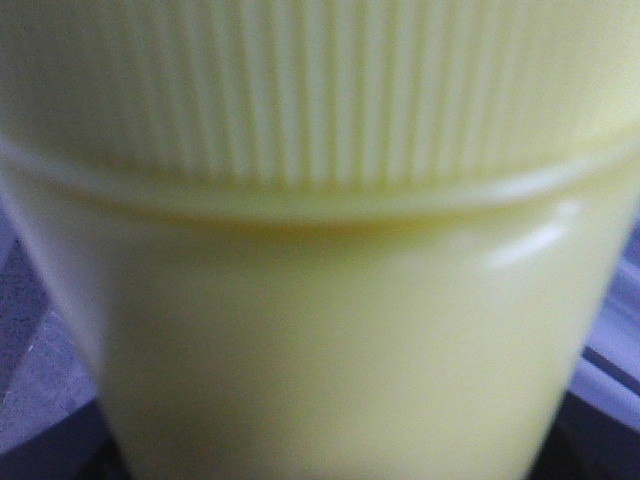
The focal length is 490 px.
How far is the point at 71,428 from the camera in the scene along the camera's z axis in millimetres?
65

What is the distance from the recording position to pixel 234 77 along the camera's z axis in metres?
0.052

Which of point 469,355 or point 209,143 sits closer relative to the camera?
point 209,143

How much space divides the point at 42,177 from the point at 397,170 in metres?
0.086

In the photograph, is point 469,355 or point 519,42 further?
point 469,355

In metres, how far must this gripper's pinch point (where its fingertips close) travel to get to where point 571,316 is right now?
0.115

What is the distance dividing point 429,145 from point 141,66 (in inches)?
1.35

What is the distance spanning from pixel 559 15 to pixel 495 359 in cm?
6.0

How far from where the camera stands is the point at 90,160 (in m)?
0.060

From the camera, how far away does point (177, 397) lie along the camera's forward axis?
0.198 ft

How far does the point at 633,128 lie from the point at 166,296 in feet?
0.328

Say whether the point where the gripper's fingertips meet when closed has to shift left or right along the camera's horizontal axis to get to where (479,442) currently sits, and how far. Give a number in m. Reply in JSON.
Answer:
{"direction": "right", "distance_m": 0.020}

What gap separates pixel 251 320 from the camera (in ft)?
0.244

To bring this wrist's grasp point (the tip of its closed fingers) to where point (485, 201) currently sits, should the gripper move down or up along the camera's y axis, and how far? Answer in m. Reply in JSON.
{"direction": "up", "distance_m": 0.036}

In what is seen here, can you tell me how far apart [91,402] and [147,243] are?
22 mm

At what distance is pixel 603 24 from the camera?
2.87 inches

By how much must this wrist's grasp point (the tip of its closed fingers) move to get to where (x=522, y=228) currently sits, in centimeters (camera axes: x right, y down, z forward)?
(5.3, -3.2, 1.9)

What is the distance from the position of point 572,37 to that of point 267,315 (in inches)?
2.35

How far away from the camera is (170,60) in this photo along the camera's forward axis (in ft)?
0.168

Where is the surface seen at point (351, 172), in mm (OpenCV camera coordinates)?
(4, -7, 61)

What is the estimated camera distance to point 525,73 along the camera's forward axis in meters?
0.065

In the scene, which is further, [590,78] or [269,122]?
[590,78]

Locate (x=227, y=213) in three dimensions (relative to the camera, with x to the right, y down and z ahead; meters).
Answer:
(-0.011, -0.002, 0.062)

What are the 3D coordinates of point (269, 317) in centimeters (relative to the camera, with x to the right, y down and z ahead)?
(-0.8, 1.4, 7.8)

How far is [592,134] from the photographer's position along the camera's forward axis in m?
0.098
